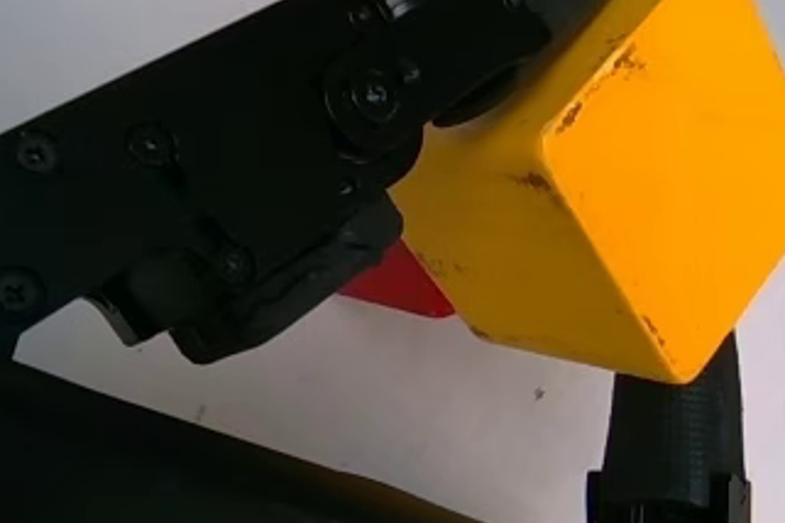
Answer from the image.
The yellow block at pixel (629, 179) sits 12.9 centimeters from the camera.
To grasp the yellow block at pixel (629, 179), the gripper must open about 6.8 centimeters.
